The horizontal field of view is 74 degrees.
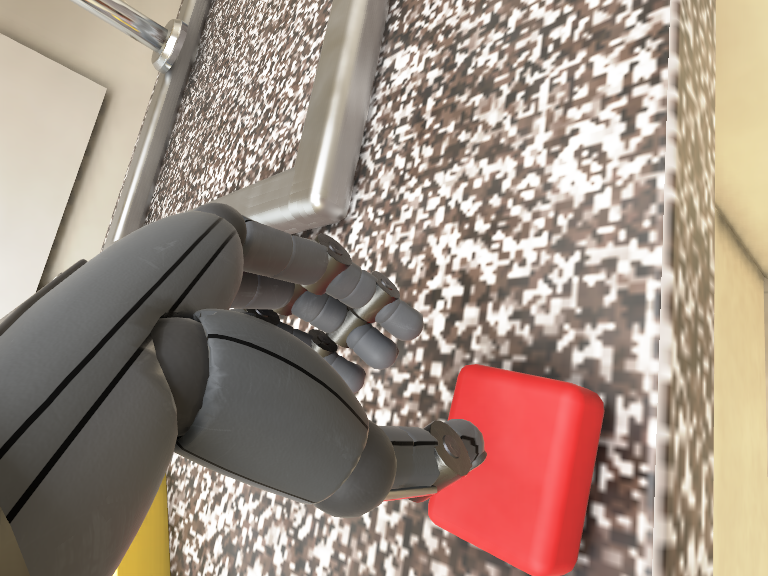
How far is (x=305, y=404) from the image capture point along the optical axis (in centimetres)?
8.3

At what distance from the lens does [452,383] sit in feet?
0.733

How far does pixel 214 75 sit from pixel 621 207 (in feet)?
1.775

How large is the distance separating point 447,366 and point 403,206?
0.323 ft

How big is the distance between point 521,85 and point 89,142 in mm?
911

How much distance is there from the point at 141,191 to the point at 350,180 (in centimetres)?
40.7

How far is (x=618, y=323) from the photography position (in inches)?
7.10

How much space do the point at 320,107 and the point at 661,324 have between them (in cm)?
24.0

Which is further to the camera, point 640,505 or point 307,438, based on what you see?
point 640,505

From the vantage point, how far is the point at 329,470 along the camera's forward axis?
87 millimetres

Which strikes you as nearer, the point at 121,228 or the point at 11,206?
the point at 121,228

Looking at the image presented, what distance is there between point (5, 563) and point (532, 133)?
0.233 metres

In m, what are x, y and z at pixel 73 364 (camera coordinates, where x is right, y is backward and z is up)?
(-0.039, -0.064, -0.010)

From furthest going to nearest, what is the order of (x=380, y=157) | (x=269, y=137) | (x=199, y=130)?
(x=199, y=130)
(x=269, y=137)
(x=380, y=157)

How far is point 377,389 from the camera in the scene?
25.5 centimetres

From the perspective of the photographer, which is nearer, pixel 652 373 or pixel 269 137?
pixel 652 373

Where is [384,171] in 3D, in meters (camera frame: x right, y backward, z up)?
(0.000, -0.305, 0.069)

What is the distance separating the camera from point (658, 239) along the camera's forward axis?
0.179 m

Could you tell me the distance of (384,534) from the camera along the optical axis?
22.5 cm

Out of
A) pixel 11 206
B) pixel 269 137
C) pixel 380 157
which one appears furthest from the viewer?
pixel 11 206

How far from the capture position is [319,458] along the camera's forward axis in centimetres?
8.5

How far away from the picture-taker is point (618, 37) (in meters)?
0.216

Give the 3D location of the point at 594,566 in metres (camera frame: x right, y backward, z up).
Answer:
(0.067, -0.163, -0.088)
